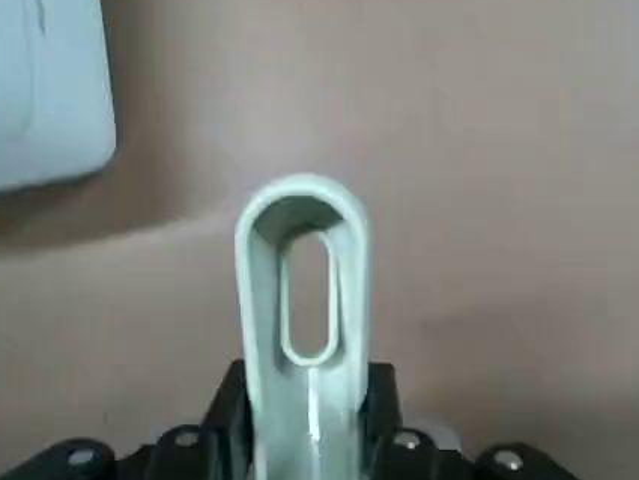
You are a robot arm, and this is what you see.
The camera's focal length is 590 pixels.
> Please identify which of the point at x=47, y=298 and the point at x=83, y=115 is nearest the camera. Tell me briefly.
the point at x=83, y=115
> distance the point at x=311, y=244 and the point at x=83, y=115
(Unit: inches) Tell me briefly.
I'd say 5.1 inches.
> What is the distance between the camera and the point at x=311, y=244 (inches)? Tell me briefly.
Roughly 12.4 inches from the viewpoint.
